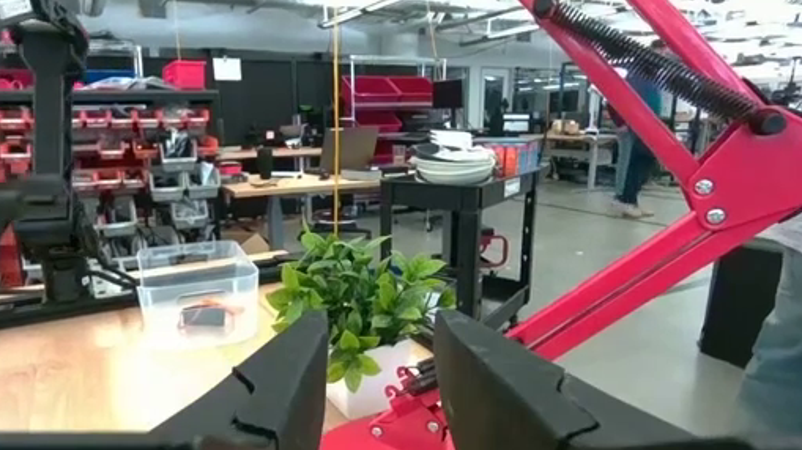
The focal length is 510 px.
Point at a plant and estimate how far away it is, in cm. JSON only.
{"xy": [377, 301], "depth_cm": 39.4}
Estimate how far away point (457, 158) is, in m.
2.00
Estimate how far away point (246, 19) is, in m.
4.88
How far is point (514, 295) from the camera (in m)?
2.37
